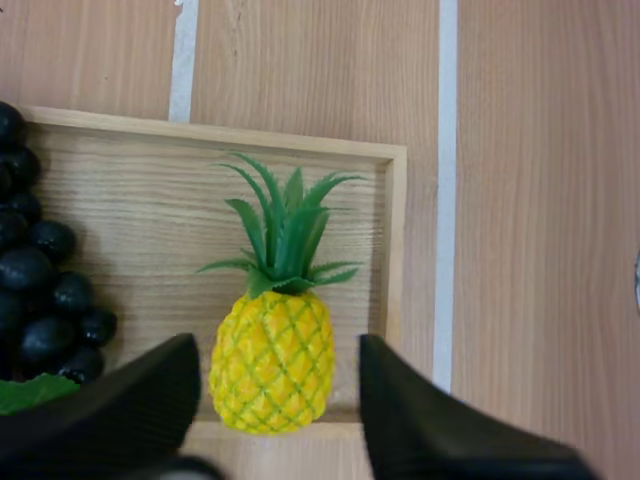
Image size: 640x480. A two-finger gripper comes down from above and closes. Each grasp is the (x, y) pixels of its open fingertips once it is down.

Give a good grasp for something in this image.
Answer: [[203, 303], [367, 276]]

